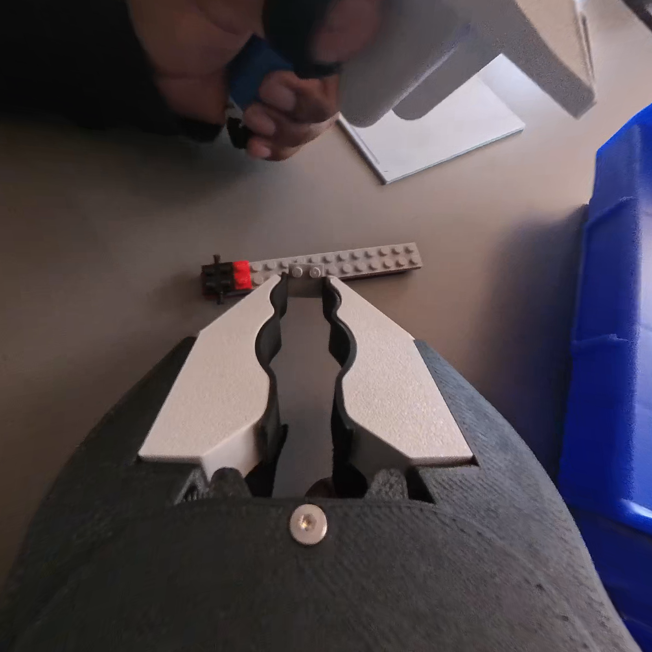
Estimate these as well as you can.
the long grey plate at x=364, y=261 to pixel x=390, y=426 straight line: 12.3 cm
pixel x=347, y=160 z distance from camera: 20.6 cm
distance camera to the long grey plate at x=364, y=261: 18.0 cm
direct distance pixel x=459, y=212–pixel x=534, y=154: 8.4 cm
